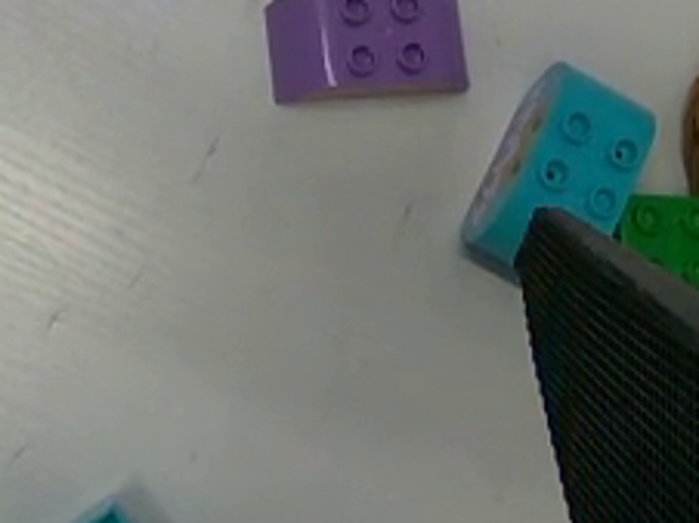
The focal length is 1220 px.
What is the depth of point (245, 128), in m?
0.373
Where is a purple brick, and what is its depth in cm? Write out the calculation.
Position in the image: (369, 41)
Edges: (269, 49), (460, 37)
Apparent size = sqrt((460 - 269)^2 + (49 - 37)^2) = 191 px
True size ≈ 5.9 cm
Depth = focal length * true size / apparent size = 1220 * 5.9 / 191 = 37.7 cm
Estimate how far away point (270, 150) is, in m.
0.373
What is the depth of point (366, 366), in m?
0.361
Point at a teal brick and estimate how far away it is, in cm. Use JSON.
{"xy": [567, 159], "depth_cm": 34.8}
